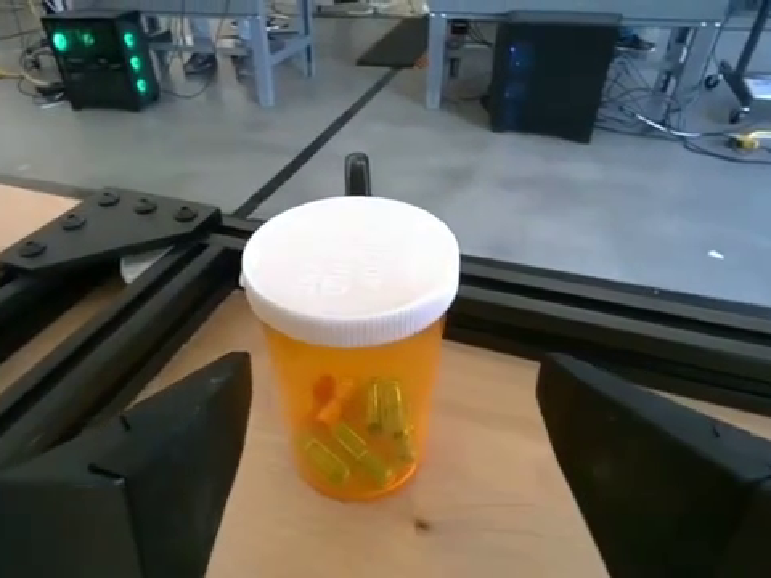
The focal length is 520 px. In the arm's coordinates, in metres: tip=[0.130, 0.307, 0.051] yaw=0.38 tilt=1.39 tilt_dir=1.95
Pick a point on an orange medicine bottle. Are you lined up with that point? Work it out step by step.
Orange medicine bottle: at (350, 370)
Spot straight below the gripper: (391, 383)
Offset right in the image ≈ -0.009 m
Offset up in the image ≈ -0.005 m, ignoring height (the point only appears above the landing spot because of the viewpoint)
Image right, in the arm's axes = (cos(yaw), sin(yaw)) = (cos(0.38), sin(0.38)) = (0.929, 0.371)
Image up, in the arm's axes = (-sin(yaw), cos(yaw)) = (-0.371, 0.929)
Move = offset right × image right + offset up × image up = -0.009 × (0.929, 0.371) + (-0.005) × (-0.371, 0.929) = (-0.007, -0.008) m
Target = tip + move = (0.130, 0.307) + (-0.007, -0.008) = (0.123, 0.299) m
Distance to move = √((-0.007)² + (-0.008)²) = 0.011 m
Lined up (within 0.02 m)? 0.011 < 0.02, so yes
